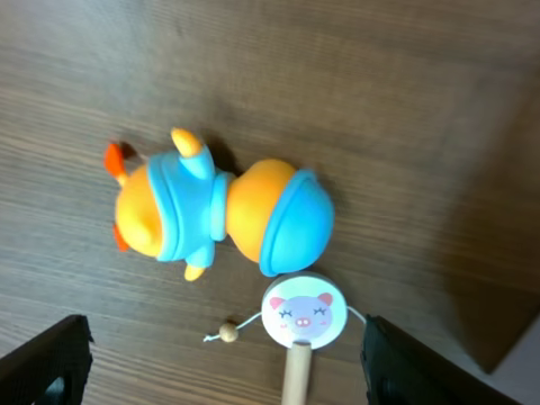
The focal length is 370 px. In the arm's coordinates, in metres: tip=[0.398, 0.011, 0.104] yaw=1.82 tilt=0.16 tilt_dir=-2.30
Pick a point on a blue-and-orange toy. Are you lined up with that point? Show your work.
Blue-and-orange toy: pixel (186, 204)
Going straight down, the gripper lands at: (241, 223)
Gap right in the picture ≈ -0.025 m
Gap up in the picture ≈ 0.008 m
Picture right, in the arm's axes = (cos(yaw), sin(yaw)) = (cos(1.82), sin(1.82)) = (-0.247, 0.969)
Picture up, in the arm's axes = (-sin(yaw), cos(yaw)) = (-0.969, -0.247)
Move = gap right * picture right + gap up * picture up = -0.025 * (-0.247, 0.969) + 0.008 * (-0.969, -0.247) = (-0.002, -0.026) m
Goal = tip + move = (0.398, 0.011) + (-0.002, -0.026) = (0.396, -0.015) m
Distance to move = sqrt((-0.002)^2 + (-0.026)^2) = 0.026 m
Lined up (within 0.02 m)? 0.026 >= 0.02, so no
